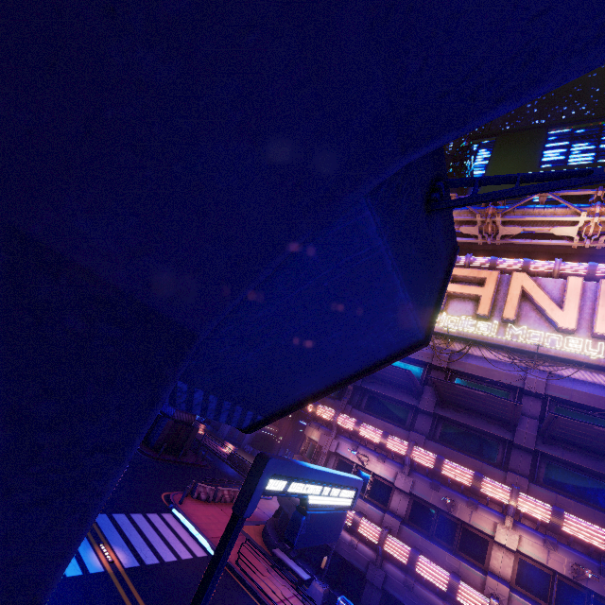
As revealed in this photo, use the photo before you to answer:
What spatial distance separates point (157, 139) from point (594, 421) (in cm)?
2226

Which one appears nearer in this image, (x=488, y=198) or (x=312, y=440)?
(x=488, y=198)

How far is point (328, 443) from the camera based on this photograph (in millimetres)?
20344

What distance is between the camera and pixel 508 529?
47.5ft

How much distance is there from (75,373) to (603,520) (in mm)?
20793

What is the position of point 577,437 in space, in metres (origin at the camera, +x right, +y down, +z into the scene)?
(12.70, 6.23, 13.99)

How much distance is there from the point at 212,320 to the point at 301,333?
291 centimetres

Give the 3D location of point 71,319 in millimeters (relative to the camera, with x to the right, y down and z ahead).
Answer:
(-1331, 101, 1742)

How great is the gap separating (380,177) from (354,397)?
2126cm

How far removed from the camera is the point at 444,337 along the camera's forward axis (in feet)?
66.3

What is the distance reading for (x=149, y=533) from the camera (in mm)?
15367

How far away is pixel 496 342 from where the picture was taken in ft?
59.2

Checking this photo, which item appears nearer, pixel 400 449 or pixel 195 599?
pixel 195 599

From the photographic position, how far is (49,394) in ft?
5.64

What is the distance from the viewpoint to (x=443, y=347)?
20062mm

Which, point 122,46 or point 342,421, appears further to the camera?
point 342,421

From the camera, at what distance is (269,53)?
5.33 feet

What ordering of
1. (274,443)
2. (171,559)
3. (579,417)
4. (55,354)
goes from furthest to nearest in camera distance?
(274,443), (579,417), (171,559), (55,354)

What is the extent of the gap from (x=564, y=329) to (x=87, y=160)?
2130 cm

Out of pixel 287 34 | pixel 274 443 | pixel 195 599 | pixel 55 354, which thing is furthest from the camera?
pixel 274 443

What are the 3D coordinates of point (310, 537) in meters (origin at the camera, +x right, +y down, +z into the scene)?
(0.19, 5.46, 7.04)

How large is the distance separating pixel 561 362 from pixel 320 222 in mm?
20325

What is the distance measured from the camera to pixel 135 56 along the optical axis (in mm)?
1410
